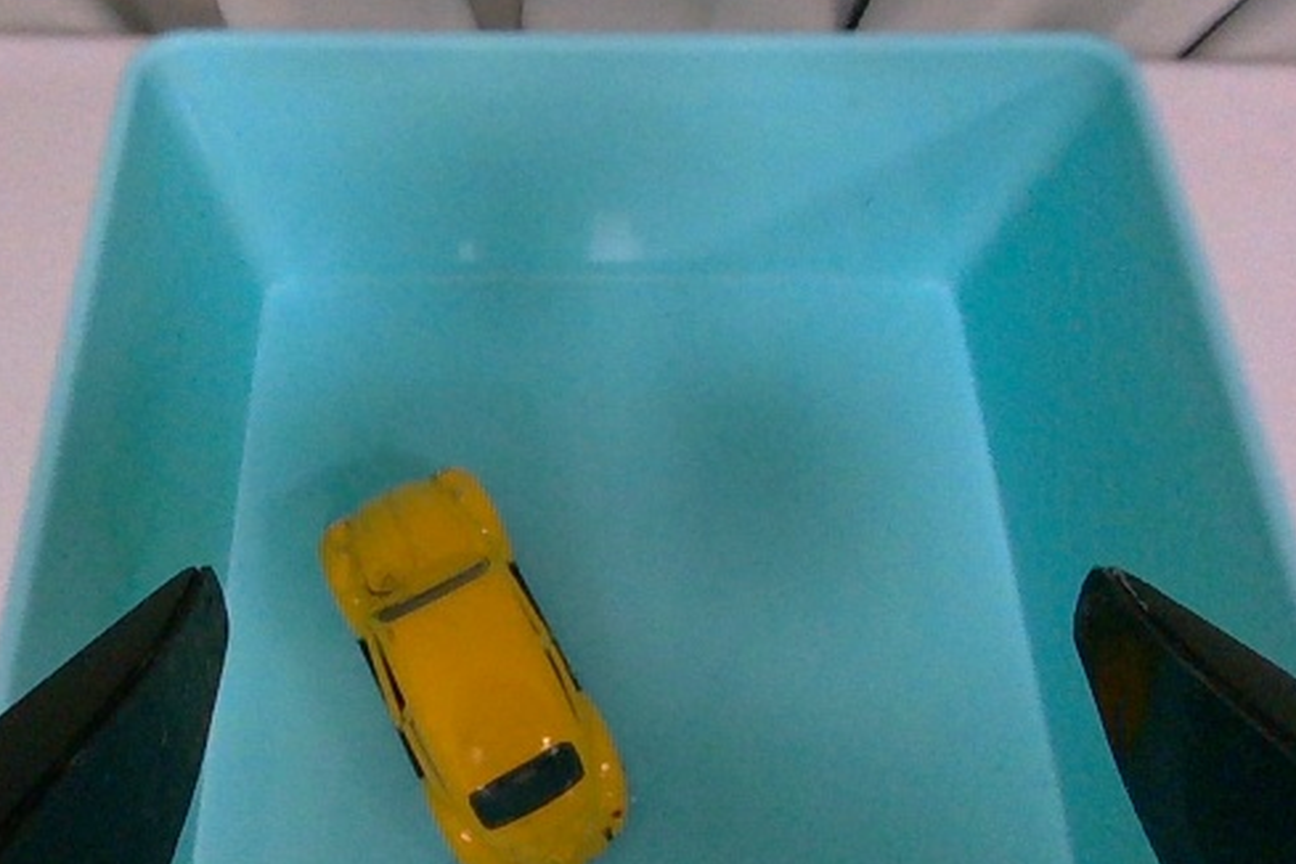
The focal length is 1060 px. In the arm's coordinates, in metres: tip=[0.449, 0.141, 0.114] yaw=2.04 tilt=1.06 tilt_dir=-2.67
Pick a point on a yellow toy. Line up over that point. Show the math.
Yellow toy: pixel (507, 743)
Spot straight below the gripper: (569, 806)
Offset right in the picture ≈ -0.015 m
Offset up in the picture ≈ 0.013 m
Picture right, in the arm's axes = (cos(yaw), sin(yaw)) = (cos(2.04), sin(2.04)) = (-0.452, 0.892)
Picture up, in the arm's axes = (-sin(yaw), cos(yaw)) = (-0.892, -0.452)
Move = offset right × picture right + offset up × picture up = -0.015 × (-0.452, 0.892) + 0.013 × (-0.892, -0.452) = (-0.005, -0.019) m
New position = tip + move = (0.449, 0.141) + (-0.005, -0.019) = (0.444, 0.122) m
Length of the move = √((-0.005)² + (-0.019)²) = 0.01965 m
Lined up before the move (within 0.02 m)? 0.01965 < 0.02, so yes
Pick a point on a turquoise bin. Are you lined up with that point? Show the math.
Turquoise bin: pixel (814, 345)
Spot straight below the gripper: (569, 806)
Offset right in the picture ≈ 0.080 m
Offset up in the picture ≈ 0.142 m
Picture right, in the arm's axes = (cos(yaw), sin(yaw)) = (cos(2.04), sin(2.04)) = (-0.452, 0.892)
Picture up, in the arm's axes = (-sin(yaw), cos(yaw)) = (-0.892, -0.452)
Move = offset right × picture right + offset up × picture up = 0.080 × (-0.452, 0.892) + 0.142 × (-0.892, -0.452) = (-0.163, 0.007) m
New position = tip + move = (0.449, 0.141) + (-0.163, 0.007) = (0.286, 0.148) m
Length of the move = √((-0.163)² + 0.007²) = 0.163 m
Lined up (within 0.02 m)? 0.163 ≥ 0.02, so no
